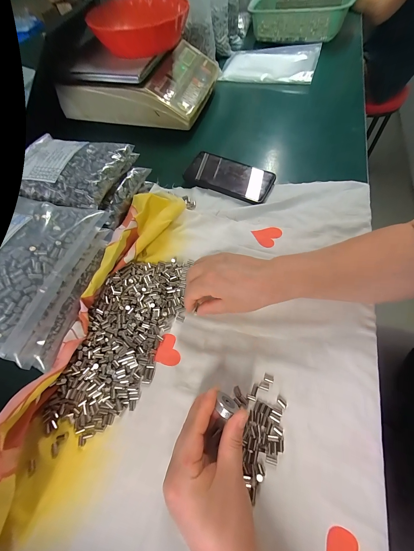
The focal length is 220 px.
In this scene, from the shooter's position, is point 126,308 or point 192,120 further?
point 192,120

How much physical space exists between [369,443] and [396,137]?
5.400ft

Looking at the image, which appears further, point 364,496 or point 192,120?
point 192,120

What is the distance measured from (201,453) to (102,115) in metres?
0.657

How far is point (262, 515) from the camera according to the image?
20.6cm

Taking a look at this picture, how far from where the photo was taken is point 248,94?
60.0 centimetres

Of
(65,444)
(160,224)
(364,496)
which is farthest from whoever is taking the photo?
(160,224)

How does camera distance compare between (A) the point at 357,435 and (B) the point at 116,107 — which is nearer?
(A) the point at 357,435

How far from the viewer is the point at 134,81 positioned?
16.93 inches

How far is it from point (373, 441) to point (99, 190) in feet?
1.453

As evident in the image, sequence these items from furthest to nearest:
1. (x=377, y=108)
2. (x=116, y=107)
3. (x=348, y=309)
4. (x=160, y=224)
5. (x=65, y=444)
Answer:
(x=377, y=108), (x=116, y=107), (x=160, y=224), (x=348, y=309), (x=65, y=444)

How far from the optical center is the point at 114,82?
441 millimetres

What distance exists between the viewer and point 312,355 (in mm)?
266

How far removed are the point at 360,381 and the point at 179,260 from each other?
0.280 meters

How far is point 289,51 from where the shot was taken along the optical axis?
624mm

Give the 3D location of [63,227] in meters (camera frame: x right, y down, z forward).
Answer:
(-0.174, -0.058, 0.266)

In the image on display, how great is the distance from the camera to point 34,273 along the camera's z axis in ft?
0.764

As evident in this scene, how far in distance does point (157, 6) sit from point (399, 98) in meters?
1.122

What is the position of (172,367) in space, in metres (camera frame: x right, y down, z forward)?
(-0.044, 0.115, 0.274)

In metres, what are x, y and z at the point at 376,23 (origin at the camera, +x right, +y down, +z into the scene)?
(0.561, -0.836, 0.725)

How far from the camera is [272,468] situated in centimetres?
22.1

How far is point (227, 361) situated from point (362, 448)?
0.157 metres

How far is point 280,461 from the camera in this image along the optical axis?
22.3 centimetres
